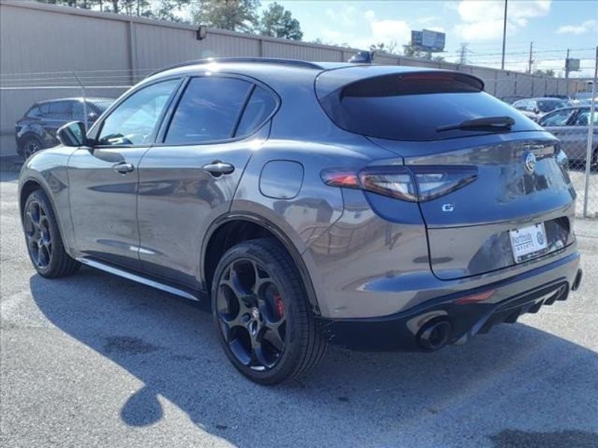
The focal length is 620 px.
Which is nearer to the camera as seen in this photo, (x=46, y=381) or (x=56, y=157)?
(x=46, y=381)

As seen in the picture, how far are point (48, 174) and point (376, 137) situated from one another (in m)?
3.32

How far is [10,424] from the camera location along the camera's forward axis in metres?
3.21

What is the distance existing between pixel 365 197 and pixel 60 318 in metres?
2.91

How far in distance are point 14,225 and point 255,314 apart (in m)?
5.81

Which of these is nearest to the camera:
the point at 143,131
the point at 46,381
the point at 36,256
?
the point at 46,381

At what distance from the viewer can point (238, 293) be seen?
3.58 m

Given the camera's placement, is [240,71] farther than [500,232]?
Yes

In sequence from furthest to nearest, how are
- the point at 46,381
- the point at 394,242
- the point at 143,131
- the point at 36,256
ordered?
the point at 36,256
the point at 143,131
the point at 46,381
the point at 394,242

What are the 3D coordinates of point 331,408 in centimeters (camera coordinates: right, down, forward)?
(17, 99, 330)

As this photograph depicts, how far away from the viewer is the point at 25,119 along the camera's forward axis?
14.5m

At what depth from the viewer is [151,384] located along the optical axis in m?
3.62

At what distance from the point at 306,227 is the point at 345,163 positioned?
1.23 feet

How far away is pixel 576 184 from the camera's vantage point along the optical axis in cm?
1152

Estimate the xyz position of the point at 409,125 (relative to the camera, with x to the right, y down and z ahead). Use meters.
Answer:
(0.56, -0.50, 3.14)

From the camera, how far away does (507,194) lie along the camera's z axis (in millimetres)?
3162

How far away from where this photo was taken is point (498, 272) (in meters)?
3.10

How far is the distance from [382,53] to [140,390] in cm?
3381

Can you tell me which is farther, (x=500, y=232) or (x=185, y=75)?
(x=185, y=75)

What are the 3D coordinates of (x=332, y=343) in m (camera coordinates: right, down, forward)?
(0.17, 0.62, 3.21)

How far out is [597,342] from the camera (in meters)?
4.07

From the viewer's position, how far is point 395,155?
295cm

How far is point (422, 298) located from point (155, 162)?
2.07 metres
